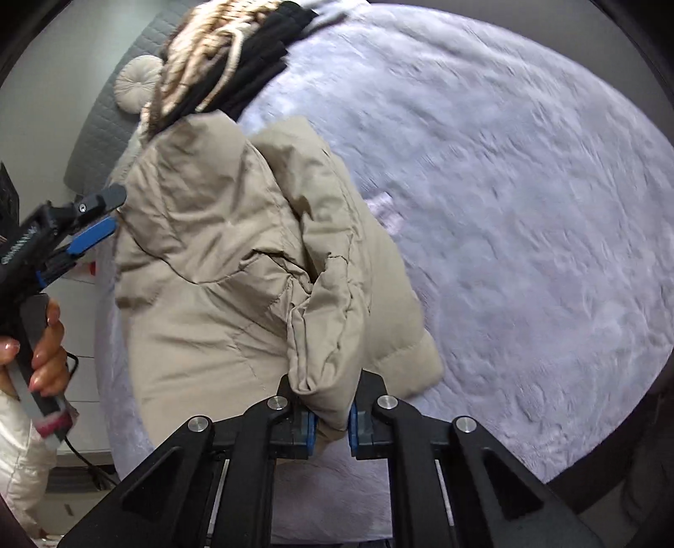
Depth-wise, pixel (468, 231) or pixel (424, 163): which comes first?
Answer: pixel (468, 231)
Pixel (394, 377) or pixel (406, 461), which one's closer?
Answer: pixel (406, 461)
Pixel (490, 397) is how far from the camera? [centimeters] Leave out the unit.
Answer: 14.7
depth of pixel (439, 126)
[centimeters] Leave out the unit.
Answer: 20.2
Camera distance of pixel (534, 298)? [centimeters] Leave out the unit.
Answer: 14.1
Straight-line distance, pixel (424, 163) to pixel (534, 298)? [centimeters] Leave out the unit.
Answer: 14.9
